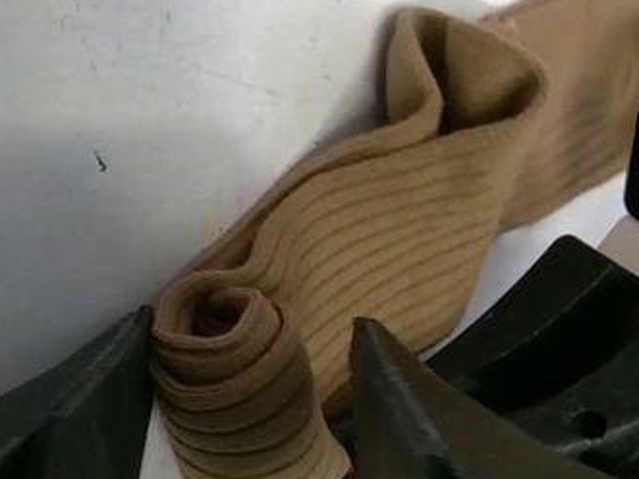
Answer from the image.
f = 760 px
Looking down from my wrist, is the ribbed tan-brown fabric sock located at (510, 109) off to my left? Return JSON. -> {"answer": false}
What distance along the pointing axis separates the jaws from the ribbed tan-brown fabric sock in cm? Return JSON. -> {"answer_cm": 6.8}
